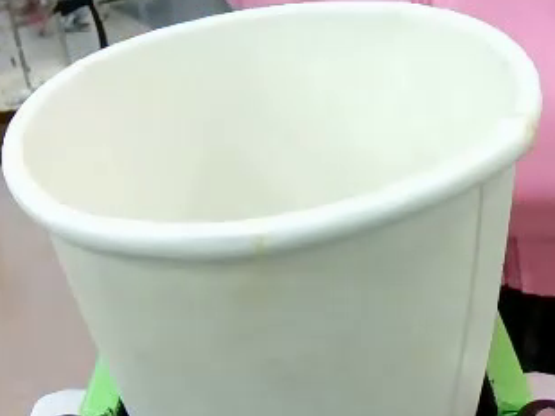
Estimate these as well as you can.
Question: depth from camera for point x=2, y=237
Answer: 450 mm.

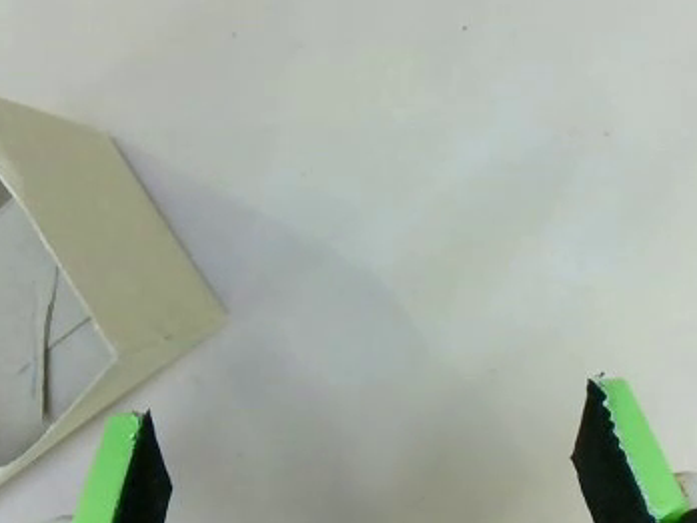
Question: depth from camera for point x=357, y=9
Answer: 241 mm.

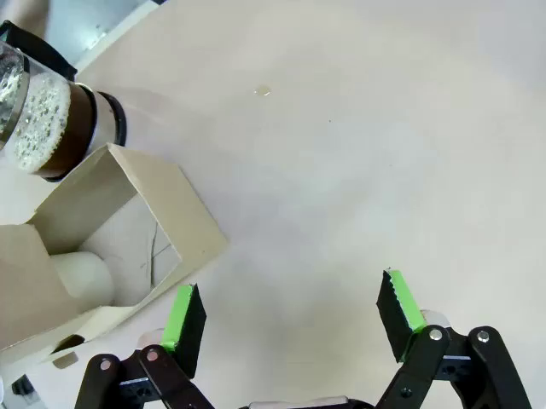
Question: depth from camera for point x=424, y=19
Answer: 228 mm.

